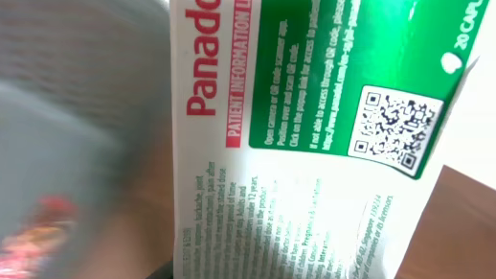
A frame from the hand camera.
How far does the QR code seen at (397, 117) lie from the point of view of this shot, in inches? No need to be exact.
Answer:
2 in.
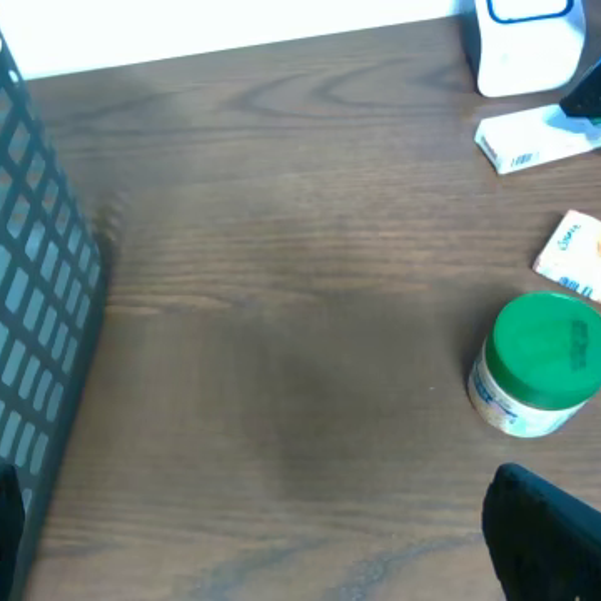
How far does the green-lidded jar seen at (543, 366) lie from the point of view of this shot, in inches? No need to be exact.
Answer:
12 in.
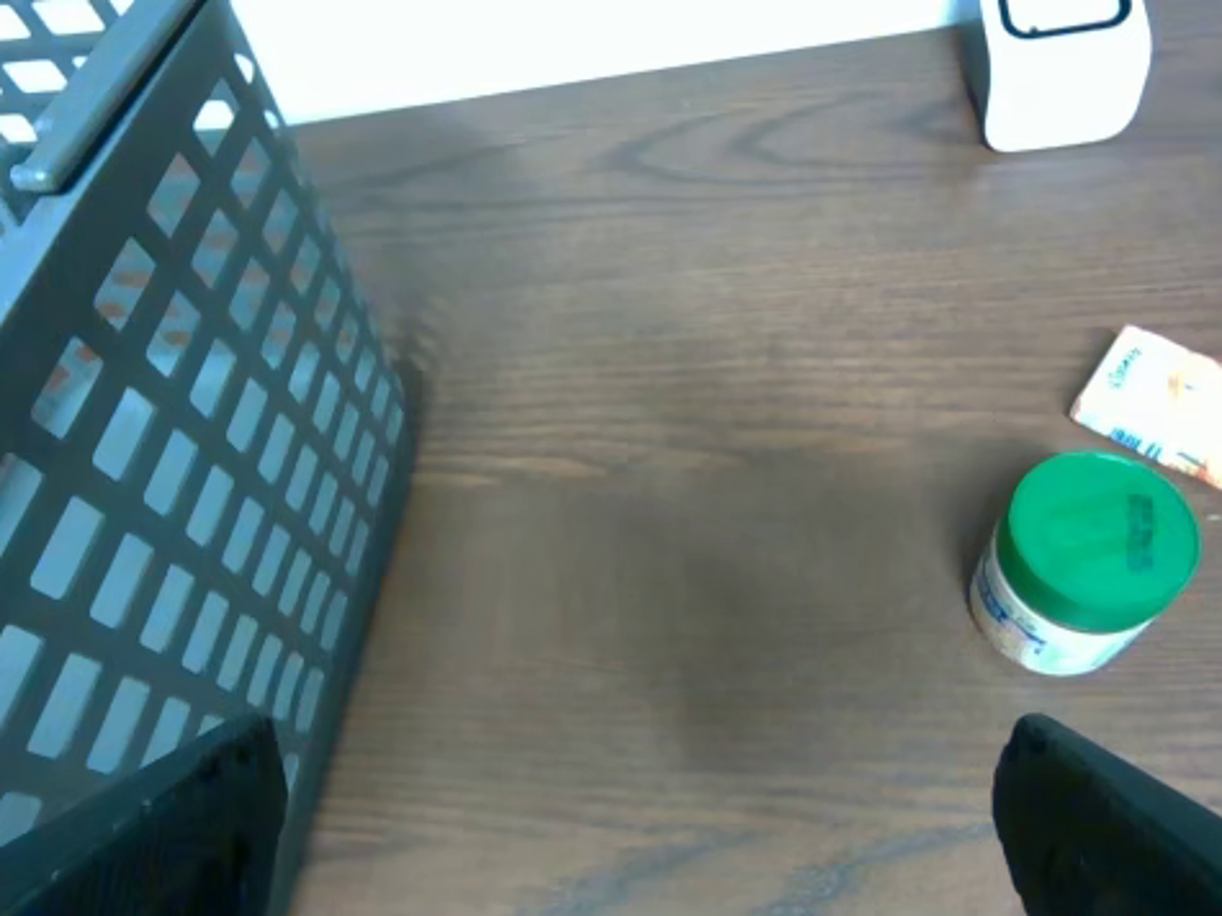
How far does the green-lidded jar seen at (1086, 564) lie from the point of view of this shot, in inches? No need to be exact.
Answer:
12 in.
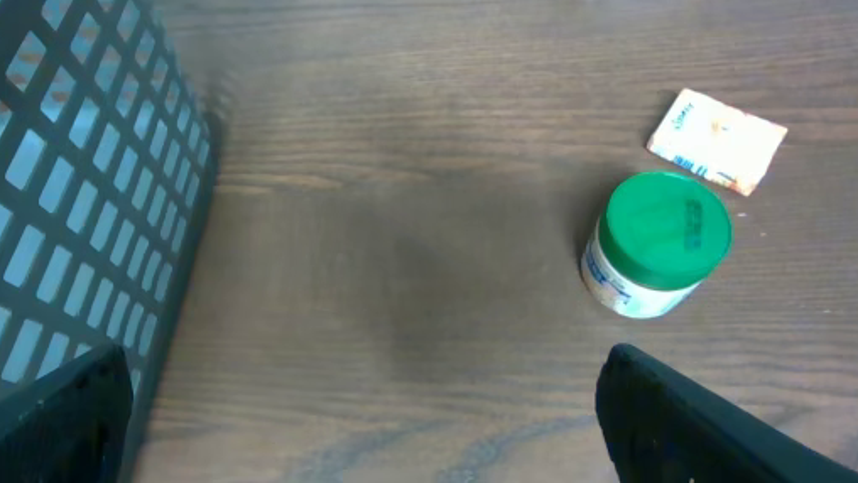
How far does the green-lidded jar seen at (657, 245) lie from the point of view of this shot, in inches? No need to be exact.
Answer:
12 in.
